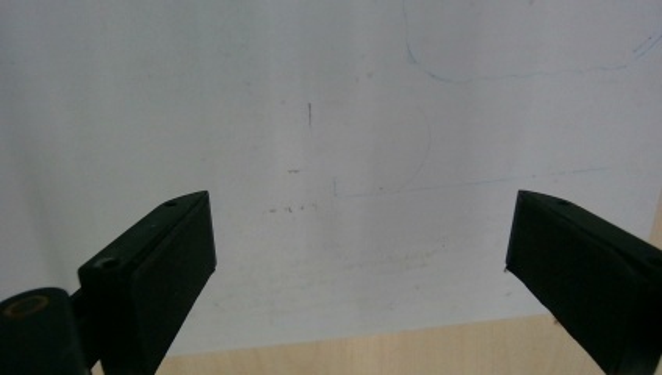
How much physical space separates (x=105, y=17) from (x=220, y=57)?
0.218ft

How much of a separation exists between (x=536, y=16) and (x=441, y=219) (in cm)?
14.6

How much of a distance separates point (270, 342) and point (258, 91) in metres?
0.194

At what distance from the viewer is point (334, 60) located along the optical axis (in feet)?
0.691

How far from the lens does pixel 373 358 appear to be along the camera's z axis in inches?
11.57

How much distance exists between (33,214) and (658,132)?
439mm

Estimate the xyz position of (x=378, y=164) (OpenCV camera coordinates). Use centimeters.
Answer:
(3.3, -1.5, 23.4)

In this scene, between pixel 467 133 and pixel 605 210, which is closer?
pixel 467 133

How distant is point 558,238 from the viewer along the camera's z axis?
3.00 inches

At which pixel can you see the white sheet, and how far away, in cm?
(313,157), 22.8 cm

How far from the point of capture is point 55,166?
0.215 m

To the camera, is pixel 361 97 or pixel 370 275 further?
pixel 370 275

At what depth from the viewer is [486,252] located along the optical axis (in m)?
0.263

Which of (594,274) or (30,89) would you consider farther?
(30,89)

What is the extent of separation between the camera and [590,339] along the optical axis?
0.068 m

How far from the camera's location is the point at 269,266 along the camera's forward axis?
0.250 m

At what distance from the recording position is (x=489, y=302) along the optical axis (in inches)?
10.95

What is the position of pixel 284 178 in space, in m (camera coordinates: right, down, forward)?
(-0.031, -0.006, 0.231)
